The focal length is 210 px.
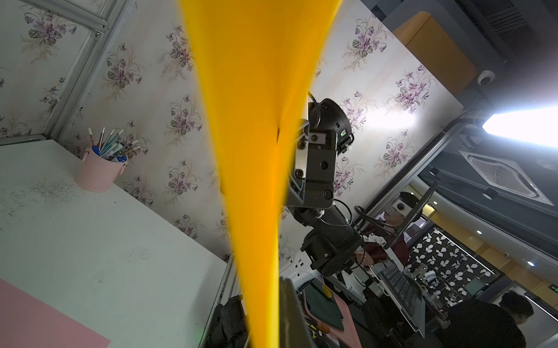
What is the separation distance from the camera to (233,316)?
0.074 m

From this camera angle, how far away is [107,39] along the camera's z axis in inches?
25.47

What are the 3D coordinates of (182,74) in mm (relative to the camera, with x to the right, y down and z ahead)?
(-320, -310, 691)

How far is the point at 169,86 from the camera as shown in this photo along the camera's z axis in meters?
0.701

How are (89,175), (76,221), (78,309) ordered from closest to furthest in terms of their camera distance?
(78,309) → (76,221) → (89,175)

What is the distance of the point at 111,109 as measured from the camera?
28.24 inches

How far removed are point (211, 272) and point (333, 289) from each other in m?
0.837

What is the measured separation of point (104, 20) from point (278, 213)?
34.56 inches

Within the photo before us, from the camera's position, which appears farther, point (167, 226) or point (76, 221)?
point (167, 226)

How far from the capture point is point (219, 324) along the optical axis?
0.226 feet

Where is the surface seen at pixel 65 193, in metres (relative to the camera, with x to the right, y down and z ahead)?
(-0.592, 0.051, 0.580)

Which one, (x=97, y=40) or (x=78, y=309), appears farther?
(x=97, y=40)

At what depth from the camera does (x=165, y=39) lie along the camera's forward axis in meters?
0.663

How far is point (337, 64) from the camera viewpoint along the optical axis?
0.675 meters

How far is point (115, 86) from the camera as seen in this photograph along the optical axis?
2.291 ft

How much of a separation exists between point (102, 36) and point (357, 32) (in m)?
0.793

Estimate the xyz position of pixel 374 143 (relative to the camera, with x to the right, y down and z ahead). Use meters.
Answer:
(0.338, -0.101, 0.734)

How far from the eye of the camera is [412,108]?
2.288 ft

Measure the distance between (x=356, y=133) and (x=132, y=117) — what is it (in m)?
0.784

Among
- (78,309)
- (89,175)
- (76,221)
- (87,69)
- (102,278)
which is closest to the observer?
(78,309)

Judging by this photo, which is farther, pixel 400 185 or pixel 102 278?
pixel 400 185

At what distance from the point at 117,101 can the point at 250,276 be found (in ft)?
2.905

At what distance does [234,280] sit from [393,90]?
0.826m
